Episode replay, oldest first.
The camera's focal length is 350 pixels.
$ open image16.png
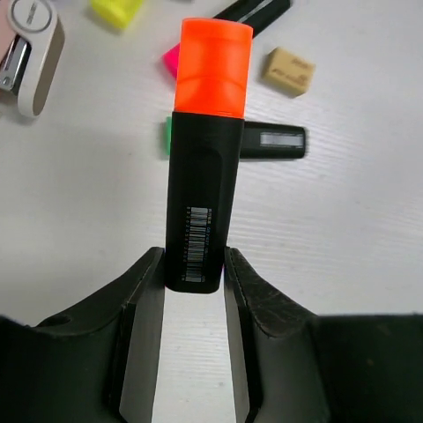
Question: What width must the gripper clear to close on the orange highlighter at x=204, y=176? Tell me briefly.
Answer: Something like 26 mm.

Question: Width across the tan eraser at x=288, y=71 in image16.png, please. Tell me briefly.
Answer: About 25 mm across.

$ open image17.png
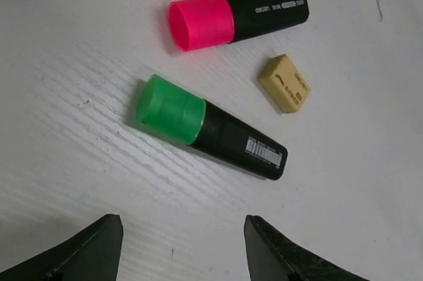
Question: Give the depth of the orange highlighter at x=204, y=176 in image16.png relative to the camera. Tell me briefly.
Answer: Somewhere near 130 mm.

